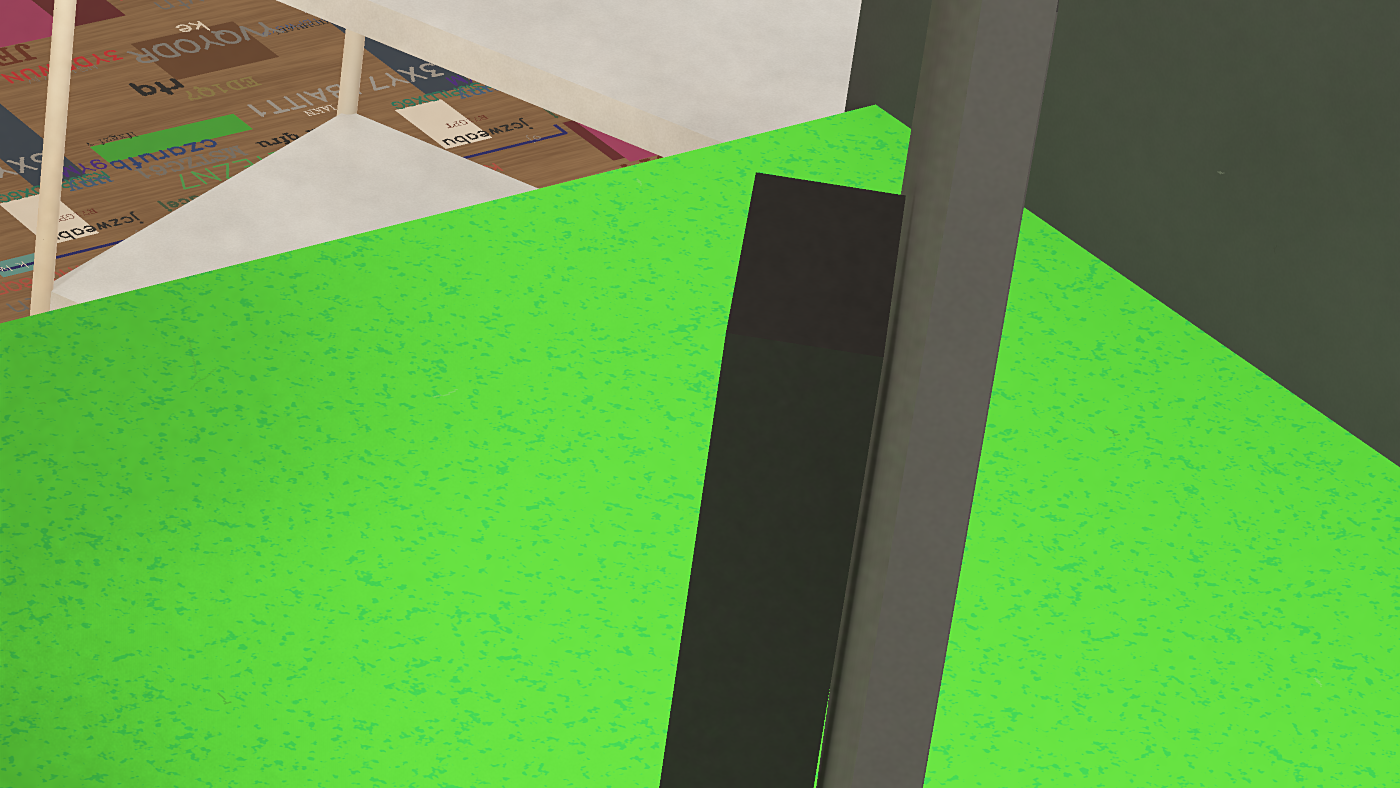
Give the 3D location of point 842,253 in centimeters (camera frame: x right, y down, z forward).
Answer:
(2.3, -2.3, 94.9)

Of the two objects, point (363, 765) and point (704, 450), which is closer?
point (363, 765)

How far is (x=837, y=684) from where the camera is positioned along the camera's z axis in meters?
0.985

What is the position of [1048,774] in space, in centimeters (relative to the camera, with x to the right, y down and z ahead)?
(7.9, 8.6, 133.7)

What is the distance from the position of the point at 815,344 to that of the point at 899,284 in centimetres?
7.4

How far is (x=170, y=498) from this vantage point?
54.80 inches

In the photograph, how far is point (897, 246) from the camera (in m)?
0.953

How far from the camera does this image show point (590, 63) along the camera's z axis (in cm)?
206.9

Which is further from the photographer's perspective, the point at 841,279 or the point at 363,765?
the point at 363,765

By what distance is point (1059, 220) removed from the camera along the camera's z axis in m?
1.563

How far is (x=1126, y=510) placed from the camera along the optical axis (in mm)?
1443

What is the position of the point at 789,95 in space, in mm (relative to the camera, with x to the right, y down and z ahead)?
(31, -105, 2067)

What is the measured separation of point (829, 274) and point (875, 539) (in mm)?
144

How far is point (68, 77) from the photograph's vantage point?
2181 millimetres

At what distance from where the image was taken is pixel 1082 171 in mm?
1551

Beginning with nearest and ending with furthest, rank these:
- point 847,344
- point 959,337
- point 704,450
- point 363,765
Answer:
point 959,337
point 847,344
point 363,765
point 704,450

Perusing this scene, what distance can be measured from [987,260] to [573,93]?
1415mm

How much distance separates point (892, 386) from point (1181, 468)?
0.595 m

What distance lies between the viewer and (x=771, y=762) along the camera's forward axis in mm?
960

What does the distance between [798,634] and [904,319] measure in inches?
4.03

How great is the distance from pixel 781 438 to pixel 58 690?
16.56 inches

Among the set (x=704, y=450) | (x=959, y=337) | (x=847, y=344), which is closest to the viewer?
(x=959, y=337)
